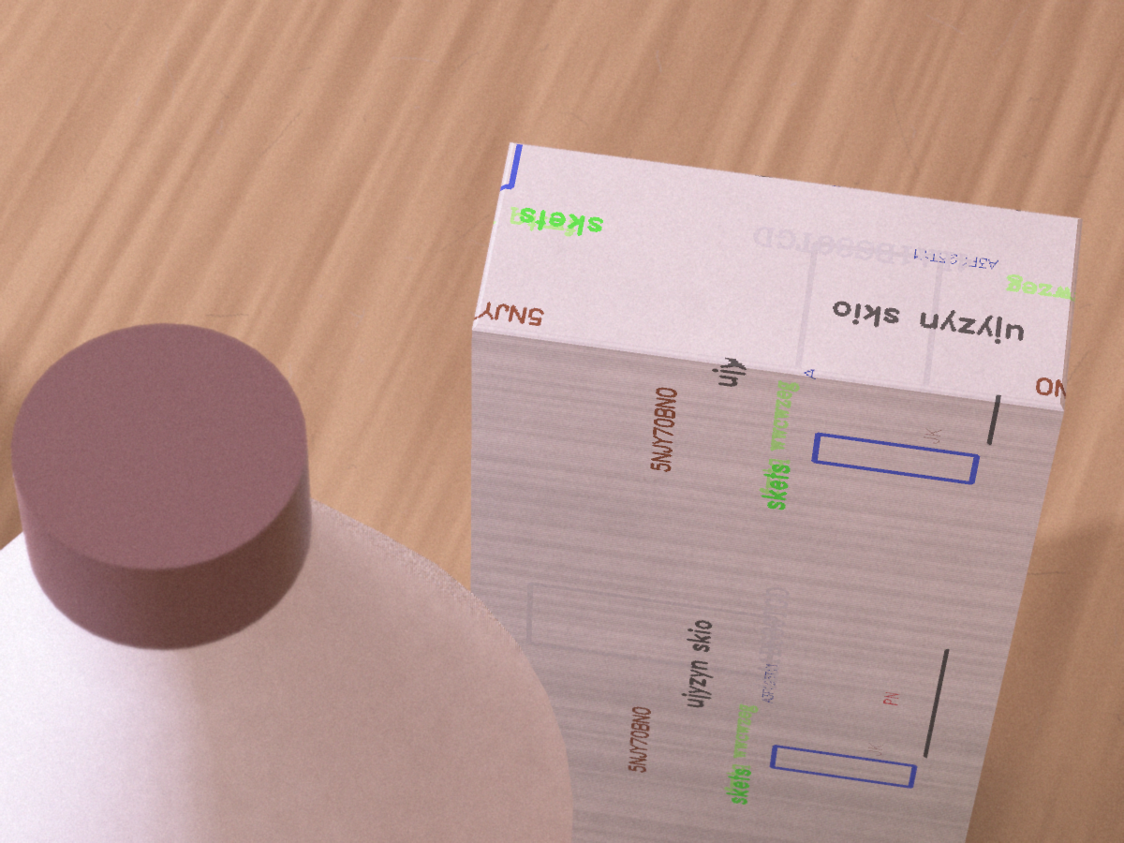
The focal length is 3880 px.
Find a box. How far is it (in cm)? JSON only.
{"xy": [762, 487], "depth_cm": 60.7}
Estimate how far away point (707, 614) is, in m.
0.641
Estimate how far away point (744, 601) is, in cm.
63.6
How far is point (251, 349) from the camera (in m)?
0.401
